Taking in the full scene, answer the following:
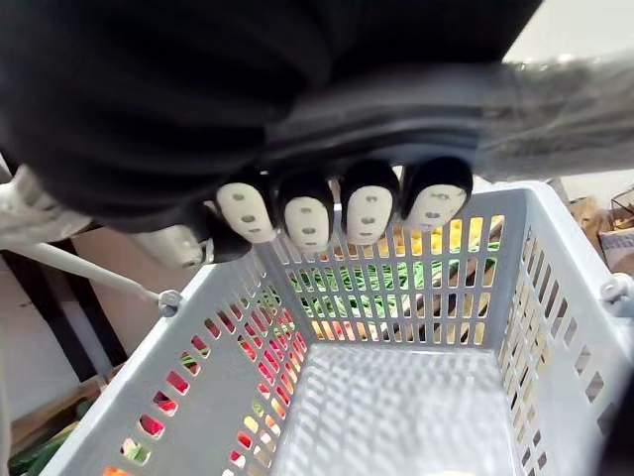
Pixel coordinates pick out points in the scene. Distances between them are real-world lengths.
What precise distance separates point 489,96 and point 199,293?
0.691 feet

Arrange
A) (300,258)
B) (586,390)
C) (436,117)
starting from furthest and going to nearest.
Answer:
(300,258), (586,390), (436,117)

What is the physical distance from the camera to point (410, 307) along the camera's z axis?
305 mm

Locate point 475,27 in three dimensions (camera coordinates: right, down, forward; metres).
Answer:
(0.031, -0.041, 0.054)

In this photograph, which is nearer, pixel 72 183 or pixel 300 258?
pixel 72 183

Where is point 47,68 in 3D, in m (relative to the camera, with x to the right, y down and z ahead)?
(-0.039, -0.027, 0.044)

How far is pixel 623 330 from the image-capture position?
0.094 metres

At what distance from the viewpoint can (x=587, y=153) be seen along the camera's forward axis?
7.0cm

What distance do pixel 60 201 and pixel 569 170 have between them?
122mm

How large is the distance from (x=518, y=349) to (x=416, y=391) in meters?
0.110

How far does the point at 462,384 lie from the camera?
296 millimetres

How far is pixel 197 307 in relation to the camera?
0.219m

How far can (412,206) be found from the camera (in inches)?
3.30

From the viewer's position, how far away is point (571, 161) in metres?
0.073

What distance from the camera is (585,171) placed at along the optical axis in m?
0.077

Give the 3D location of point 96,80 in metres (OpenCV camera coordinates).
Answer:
(-0.033, -0.026, 0.046)

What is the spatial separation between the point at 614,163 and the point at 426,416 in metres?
0.282

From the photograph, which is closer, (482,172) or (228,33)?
(228,33)

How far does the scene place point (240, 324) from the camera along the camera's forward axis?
263mm

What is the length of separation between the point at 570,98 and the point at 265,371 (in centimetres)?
30.4

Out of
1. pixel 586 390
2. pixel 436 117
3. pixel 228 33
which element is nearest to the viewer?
pixel 228 33
